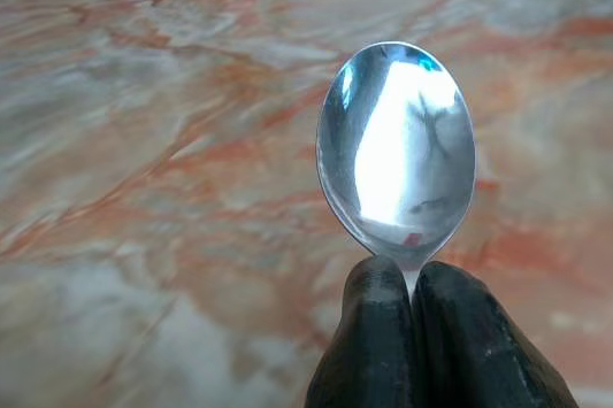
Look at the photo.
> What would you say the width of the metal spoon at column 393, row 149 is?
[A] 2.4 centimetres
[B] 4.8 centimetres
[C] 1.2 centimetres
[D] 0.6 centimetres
[B]
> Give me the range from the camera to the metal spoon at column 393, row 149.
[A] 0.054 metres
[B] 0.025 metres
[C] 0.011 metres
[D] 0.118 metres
[D]
